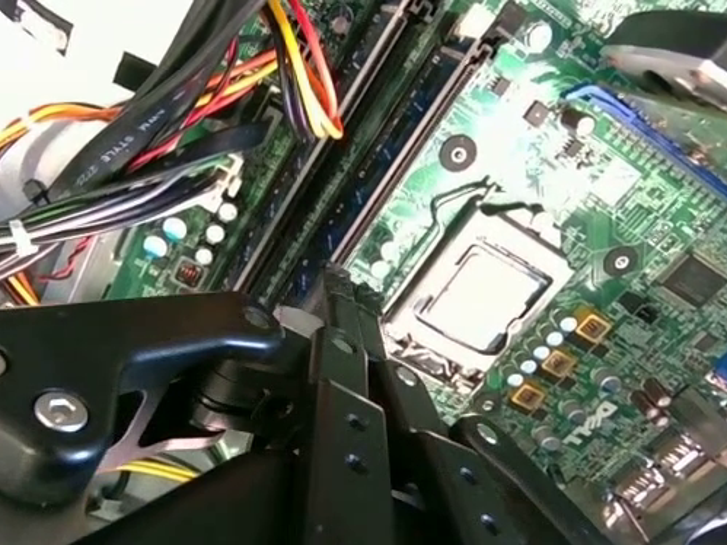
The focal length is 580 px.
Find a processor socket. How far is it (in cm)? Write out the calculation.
Pixel: (490, 277)
Endpoints: (432, 353), (528, 230)
Apparent span = sqrt((528 - 432)**2 + (353 - 230)**2) = 156 px
Real span ~ 5.5 cm
Distance = focal length * real span / apparent span = 580 * 5.5 / 156 = 20.4 cm
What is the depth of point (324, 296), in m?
0.15
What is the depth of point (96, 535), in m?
0.06
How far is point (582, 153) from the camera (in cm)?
18.5
